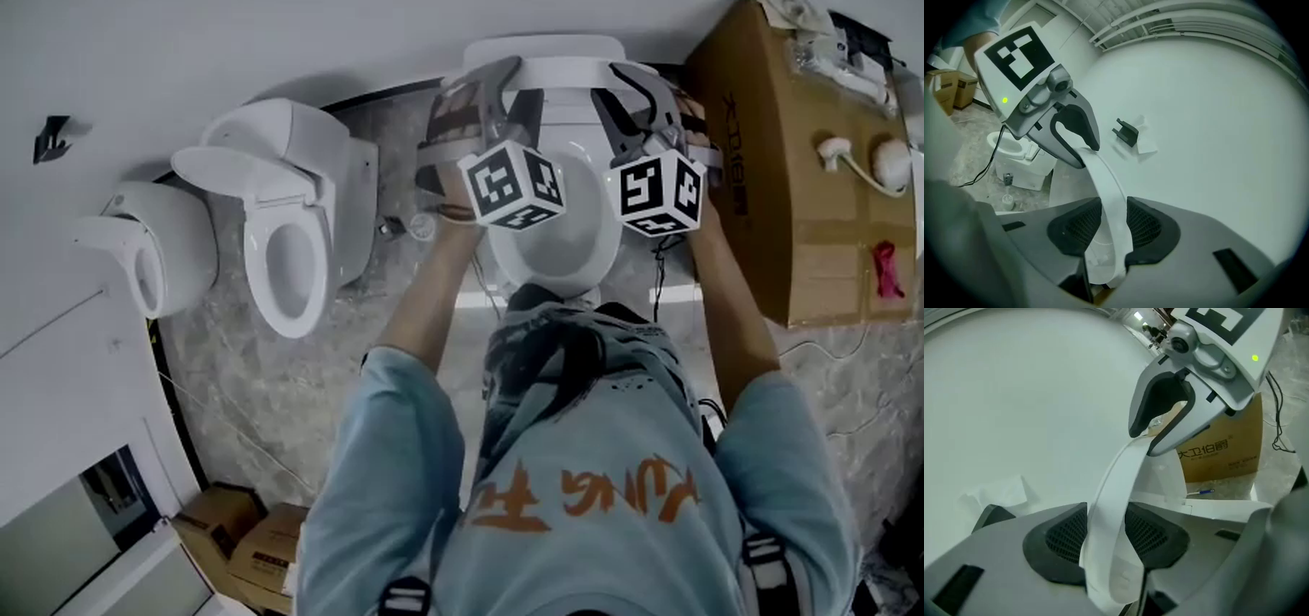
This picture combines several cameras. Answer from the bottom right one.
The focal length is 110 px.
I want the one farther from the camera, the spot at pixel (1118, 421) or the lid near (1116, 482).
The spot at pixel (1118, 421).
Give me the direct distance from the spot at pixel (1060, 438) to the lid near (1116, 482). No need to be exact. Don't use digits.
Forty-four centimetres.
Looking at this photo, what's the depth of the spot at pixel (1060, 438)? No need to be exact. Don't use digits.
Forty-four centimetres.
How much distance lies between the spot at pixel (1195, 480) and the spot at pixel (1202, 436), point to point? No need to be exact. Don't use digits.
Fifty-one centimetres.
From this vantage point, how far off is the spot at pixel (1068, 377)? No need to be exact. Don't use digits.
Fifty-one centimetres.
